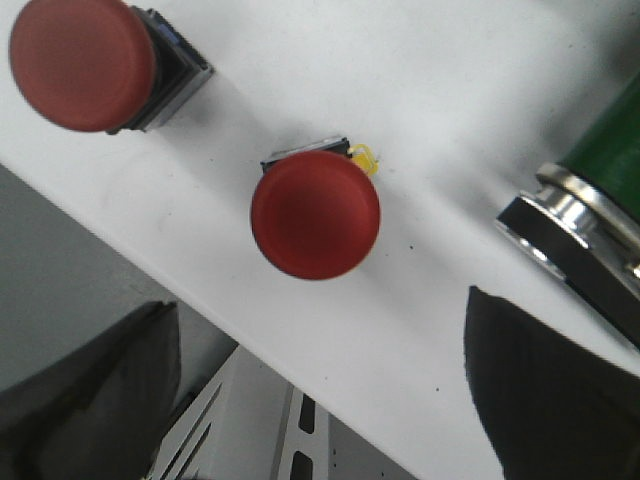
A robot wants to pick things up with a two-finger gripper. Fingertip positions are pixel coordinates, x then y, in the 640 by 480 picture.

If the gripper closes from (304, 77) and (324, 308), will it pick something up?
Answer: Yes

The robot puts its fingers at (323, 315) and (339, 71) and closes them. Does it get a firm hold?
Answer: Yes

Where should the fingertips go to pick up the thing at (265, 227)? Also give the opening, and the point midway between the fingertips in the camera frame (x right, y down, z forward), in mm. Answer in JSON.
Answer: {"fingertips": [[226, 200], [401, 198]], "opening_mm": 61, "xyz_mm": [-2, -7, 171]}

